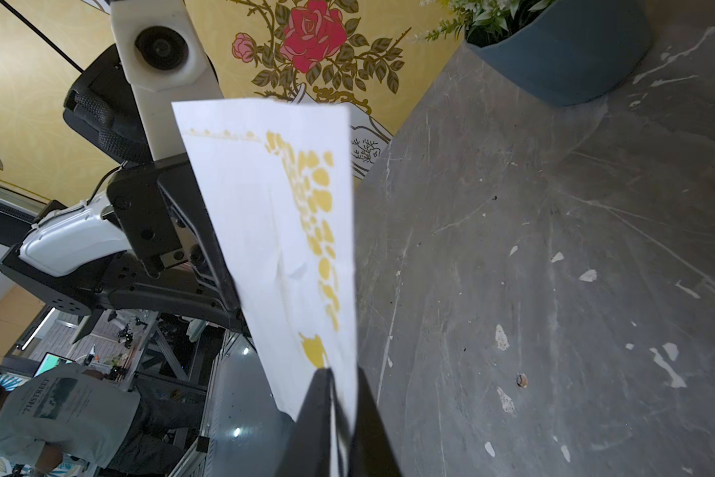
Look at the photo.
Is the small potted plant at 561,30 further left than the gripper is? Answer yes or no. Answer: No.
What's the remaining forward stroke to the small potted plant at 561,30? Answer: 238 millimeters.
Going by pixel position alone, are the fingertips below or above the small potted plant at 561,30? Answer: Below.
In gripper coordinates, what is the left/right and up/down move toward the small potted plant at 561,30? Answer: 187 millimeters right; 82 millimeters up.
